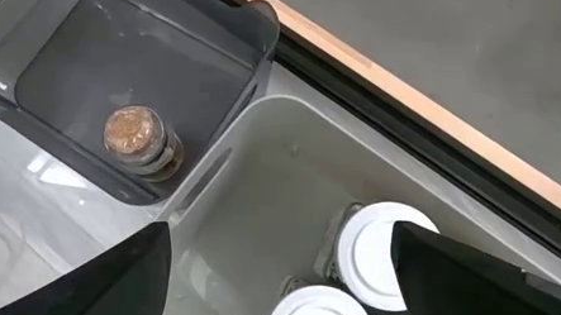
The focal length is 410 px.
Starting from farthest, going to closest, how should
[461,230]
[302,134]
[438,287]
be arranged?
1. [302,134]
2. [461,230]
3. [438,287]

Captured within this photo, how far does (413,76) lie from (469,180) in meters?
1.02

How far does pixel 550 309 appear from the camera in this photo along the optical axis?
6.3cm

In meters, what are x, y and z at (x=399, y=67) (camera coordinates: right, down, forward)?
(0.348, -0.265, 1.251)

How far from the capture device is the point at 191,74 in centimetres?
32.2

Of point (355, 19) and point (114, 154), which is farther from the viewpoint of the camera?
point (355, 19)

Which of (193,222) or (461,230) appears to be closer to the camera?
(461,230)

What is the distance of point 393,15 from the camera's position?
4.250ft

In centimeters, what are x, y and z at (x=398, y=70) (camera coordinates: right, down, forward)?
(34.4, -25.7, 124.8)

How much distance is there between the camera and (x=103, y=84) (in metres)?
0.32

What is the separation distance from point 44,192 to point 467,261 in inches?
11.90

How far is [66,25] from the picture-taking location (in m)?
0.33

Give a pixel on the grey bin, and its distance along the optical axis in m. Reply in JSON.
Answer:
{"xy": [37, 27], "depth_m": 0.329}

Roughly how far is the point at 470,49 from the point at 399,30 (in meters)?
0.21

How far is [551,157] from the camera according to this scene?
1.18m

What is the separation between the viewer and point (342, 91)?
310 millimetres

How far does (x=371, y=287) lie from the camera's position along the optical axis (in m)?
0.17

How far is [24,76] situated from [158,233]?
0.30 m
